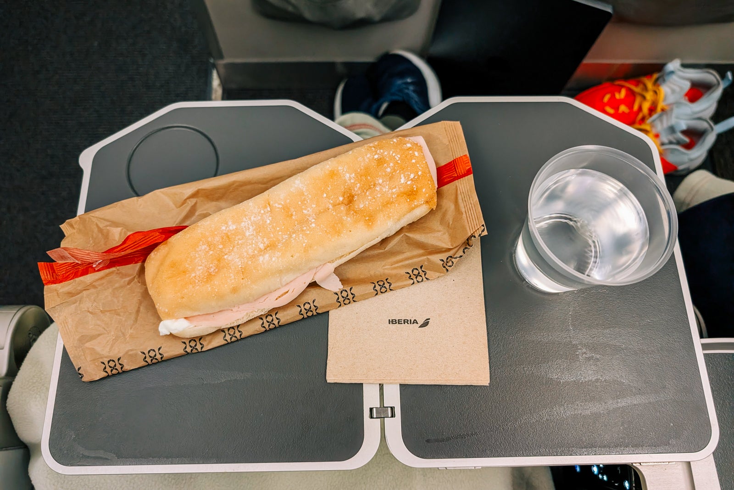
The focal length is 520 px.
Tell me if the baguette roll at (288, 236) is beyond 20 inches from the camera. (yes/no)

No.

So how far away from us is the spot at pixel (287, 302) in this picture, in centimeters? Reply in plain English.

The spot at pixel (287, 302) appears at a camera distance of 34.7 centimeters.

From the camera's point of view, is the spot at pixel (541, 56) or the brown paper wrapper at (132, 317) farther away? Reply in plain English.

Of the brown paper wrapper at (132, 317) and the spot at pixel (541, 56), the one farther from the camera is the spot at pixel (541, 56).

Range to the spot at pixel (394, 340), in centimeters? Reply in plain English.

The camera is separated from the spot at pixel (394, 340) by 33.7 centimeters.

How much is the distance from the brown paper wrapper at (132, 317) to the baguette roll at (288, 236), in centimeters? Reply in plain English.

Taking depth into account, the brown paper wrapper at (132, 317) and the baguette roll at (288, 236) are 11.5 centimeters apart.

